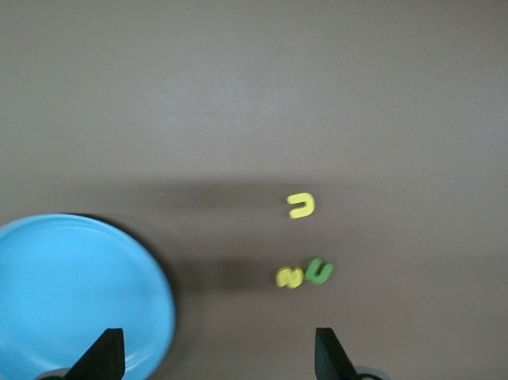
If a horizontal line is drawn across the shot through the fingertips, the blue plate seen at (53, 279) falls above it.
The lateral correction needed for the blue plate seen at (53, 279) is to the left.
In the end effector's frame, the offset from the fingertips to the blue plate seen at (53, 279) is 7.0 inches left, 0.9 inches down and 6.6 inches forward.
